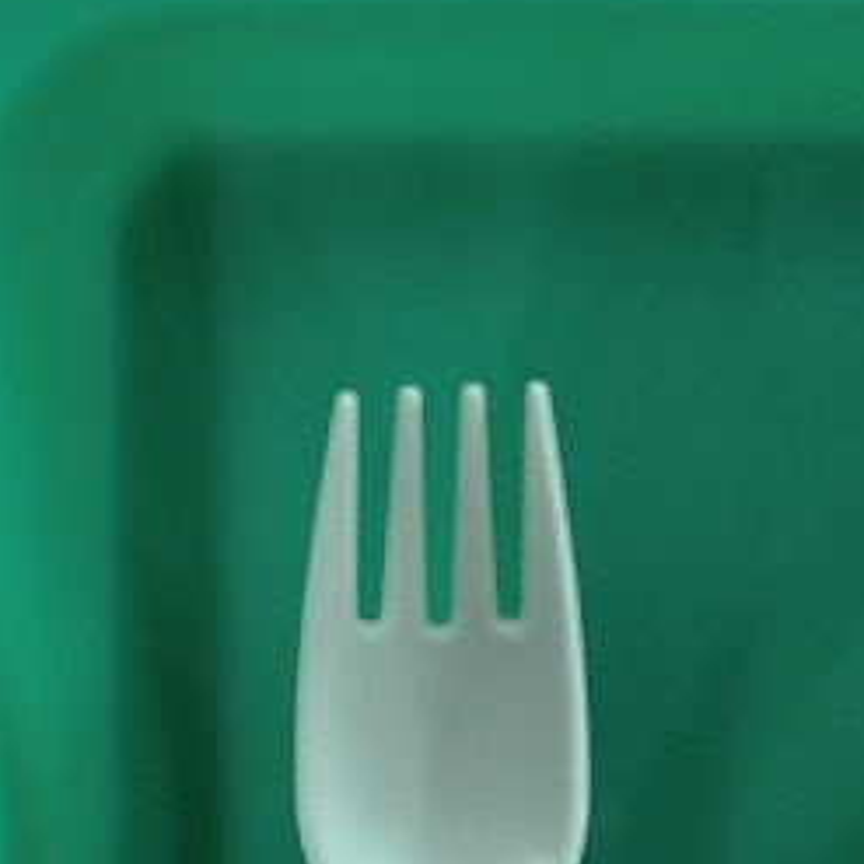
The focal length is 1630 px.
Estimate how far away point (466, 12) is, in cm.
14.8
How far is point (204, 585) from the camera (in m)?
0.177
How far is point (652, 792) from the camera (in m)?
0.179
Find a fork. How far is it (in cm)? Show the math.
Location: (442, 771)
Opposite edges: (295, 766), (589, 766)
Apparent size = 589 − 295 = 294 px
Physical size ≈ 2.7 cm
Depth = focal length × physical size / apparent size = 1630 × 2.7 / 294 = 15.0 cm
